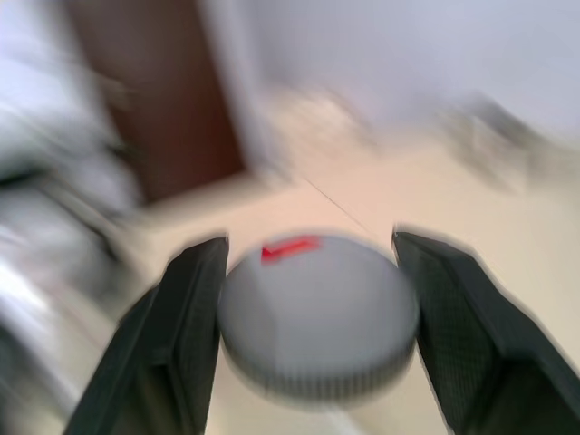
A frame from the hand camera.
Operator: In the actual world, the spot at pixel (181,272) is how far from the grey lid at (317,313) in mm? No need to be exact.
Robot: 30 millimetres
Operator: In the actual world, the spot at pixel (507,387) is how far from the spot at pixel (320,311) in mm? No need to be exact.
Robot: 36 millimetres
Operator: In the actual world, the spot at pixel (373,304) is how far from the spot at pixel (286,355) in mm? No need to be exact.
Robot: 23 millimetres
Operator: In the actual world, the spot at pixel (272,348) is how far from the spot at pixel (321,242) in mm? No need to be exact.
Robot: 37 millimetres
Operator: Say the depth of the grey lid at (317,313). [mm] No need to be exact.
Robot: 78 millimetres
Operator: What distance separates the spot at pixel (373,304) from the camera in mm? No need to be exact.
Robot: 78 millimetres
